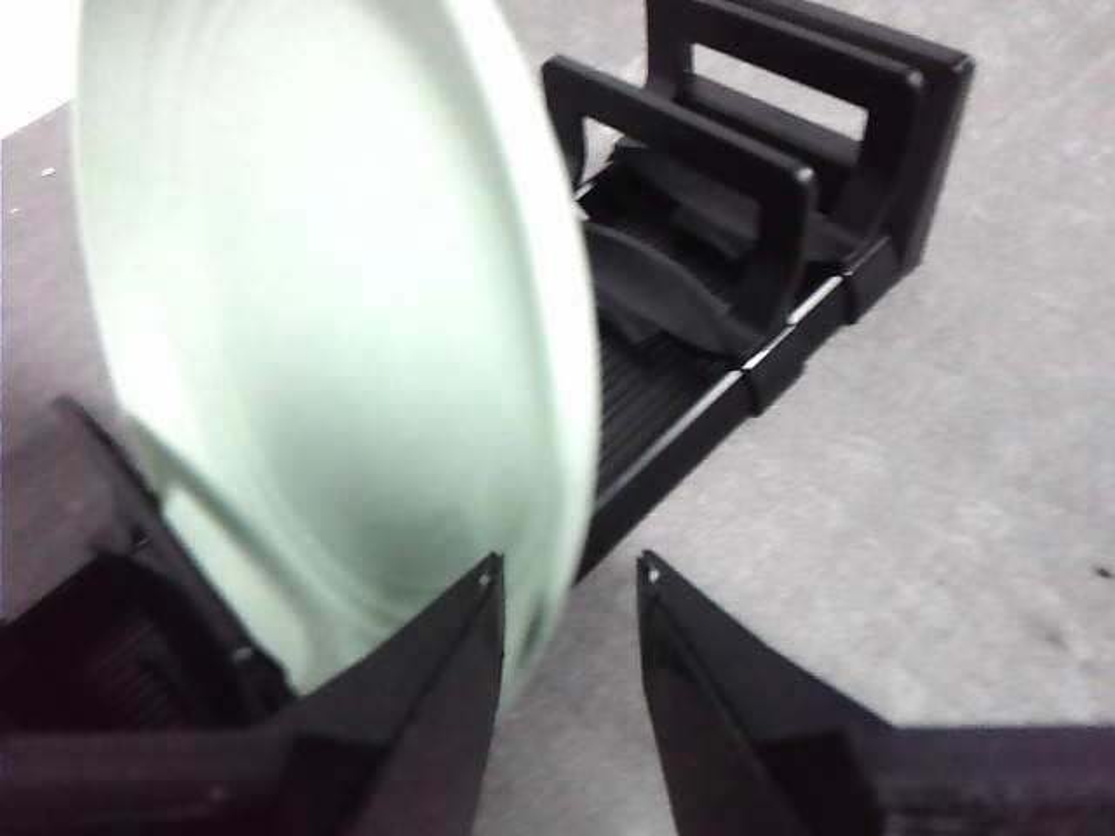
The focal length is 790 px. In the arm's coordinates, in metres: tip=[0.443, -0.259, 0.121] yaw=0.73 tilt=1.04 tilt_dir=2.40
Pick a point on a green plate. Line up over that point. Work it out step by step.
Green plate: pixel (333, 333)
Going straight down, the gripper lands at: (573, 585)
Error right in the picture ≈ -0.060 m
Error up in the picture ≈ 0.077 m
Picture right, in the arm's axes = (cos(yaw), sin(yaw)) = (cos(0.73), sin(0.73)) = (0.745, 0.667)
Picture up, in the arm's axes = (-sin(yaw), cos(yaw)) = (-0.667, 0.745)
Move = error right × picture right + error up × picture up = -0.060 × (0.745, 0.667) + 0.077 × (-0.667, 0.745) = (-0.096, 0.017) m
Target = tip + move = (0.443, -0.259) + (-0.096, 0.017) = (0.347, -0.242) m
Length of the move = √((-0.096)² + 0.017²) = 0.097 m
Lined up before moving (within 0.02 m)? 0.097 ≥ 0.02, so no
